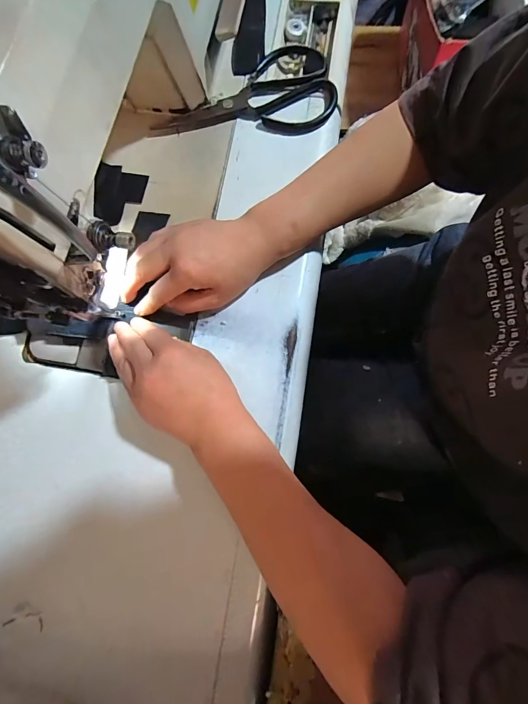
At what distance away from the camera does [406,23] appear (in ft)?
2.38

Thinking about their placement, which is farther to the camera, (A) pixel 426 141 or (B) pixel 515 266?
(A) pixel 426 141

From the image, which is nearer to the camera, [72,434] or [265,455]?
[265,455]

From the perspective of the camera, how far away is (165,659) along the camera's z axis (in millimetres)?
323

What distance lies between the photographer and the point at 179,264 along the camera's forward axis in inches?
12.57

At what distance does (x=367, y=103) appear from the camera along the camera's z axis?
2.587 feet

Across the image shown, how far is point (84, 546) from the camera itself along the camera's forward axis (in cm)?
35.7

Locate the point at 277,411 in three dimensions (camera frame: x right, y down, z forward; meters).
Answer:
(0.014, 0.059, 0.353)

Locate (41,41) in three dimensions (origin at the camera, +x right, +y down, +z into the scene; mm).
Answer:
(-127, -178, 191)

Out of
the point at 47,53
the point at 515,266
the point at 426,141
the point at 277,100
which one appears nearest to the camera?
the point at 47,53

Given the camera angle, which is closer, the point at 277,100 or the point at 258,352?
the point at 258,352

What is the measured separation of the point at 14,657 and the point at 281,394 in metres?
0.34

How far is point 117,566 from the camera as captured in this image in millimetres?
351

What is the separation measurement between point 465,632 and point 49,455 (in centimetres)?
38.5

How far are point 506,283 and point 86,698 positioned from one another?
1.642ft

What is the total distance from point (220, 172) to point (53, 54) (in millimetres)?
219

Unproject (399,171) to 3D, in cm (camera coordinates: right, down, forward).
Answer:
(13.2, -17.7, 32.2)

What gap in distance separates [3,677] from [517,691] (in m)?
0.41

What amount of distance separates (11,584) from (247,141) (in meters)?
0.53

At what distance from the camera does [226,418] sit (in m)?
0.30

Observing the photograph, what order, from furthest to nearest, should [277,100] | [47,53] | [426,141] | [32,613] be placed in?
[277,100], [32,613], [426,141], [47,53]

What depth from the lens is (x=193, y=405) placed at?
0.30 m

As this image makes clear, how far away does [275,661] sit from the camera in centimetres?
31.7
